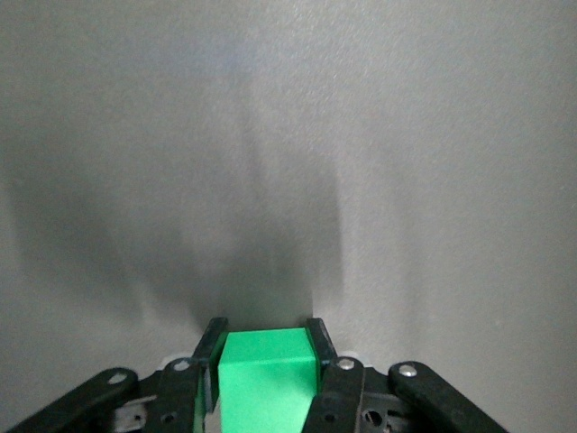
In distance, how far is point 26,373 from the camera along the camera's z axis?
156 millimetres

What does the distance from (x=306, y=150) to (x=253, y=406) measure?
4.22 inches

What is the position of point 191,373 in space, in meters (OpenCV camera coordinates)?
(-0.032, 0.050, 0.112)

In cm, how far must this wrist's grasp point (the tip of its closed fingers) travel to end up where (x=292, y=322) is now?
1.8

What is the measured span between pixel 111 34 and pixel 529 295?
0.23 m

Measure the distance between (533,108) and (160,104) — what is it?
0.567 ft

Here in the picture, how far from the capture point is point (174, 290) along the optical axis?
159 millimetres

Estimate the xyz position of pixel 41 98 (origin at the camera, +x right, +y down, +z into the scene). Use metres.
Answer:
(-0.103, -0.050, 0.143)

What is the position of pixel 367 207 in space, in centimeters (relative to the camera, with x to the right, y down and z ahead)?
(3.6, -0.6, 16.3)

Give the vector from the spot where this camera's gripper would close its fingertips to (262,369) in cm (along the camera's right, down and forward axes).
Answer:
(0.0, -0.6, -3.3)

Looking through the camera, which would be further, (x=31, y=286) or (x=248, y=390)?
(x=31, y=286)

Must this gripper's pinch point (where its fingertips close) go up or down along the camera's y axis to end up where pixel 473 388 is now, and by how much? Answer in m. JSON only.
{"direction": "down", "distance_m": 0.026}

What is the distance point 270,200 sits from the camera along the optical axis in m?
0.16

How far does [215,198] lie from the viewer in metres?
0.16

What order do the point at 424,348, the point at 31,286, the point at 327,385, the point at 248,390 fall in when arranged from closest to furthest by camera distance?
1. the point at 327,385
2. the point at 248,390
3. the point at 31,286
4. the point at 424,348

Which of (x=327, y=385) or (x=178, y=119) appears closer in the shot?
(x=327, y=385)

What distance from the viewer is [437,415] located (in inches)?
3.57

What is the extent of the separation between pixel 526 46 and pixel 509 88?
0.02 metres

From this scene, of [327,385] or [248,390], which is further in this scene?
[248,390]

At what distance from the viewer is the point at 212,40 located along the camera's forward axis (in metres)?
0.15

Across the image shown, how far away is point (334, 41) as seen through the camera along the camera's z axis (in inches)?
6.00

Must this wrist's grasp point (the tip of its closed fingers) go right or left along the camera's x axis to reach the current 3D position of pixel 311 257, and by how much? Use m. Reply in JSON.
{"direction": "right", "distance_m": 0.020}

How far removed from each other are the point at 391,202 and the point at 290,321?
0.07m

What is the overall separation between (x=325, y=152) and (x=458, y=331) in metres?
0.11

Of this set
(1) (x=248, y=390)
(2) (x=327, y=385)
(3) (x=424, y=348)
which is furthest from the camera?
(3) (x=424, y=348)

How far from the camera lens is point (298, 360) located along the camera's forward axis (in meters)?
0.13

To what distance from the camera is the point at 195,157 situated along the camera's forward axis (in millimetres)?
153
